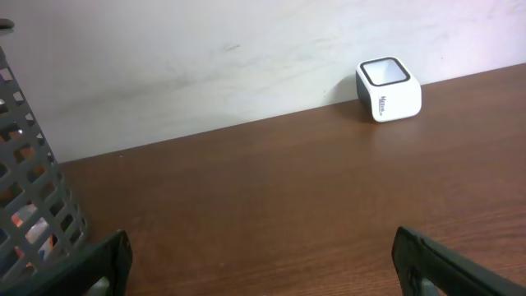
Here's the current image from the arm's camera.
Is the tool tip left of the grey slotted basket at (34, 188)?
no

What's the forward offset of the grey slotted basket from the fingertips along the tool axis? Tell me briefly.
Approximately 137 mm.

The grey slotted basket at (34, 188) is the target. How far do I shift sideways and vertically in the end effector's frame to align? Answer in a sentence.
It's 219 mm to the left and 72 mm down in the gripper's frame.

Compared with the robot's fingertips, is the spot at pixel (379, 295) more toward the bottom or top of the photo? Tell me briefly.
The spot at pixel (379, 295) is nearer the bottom of the photo than the robot's fingertips.

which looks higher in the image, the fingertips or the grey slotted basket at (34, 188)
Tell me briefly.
The grey slotted basket at (34, 188) is higher in the image.

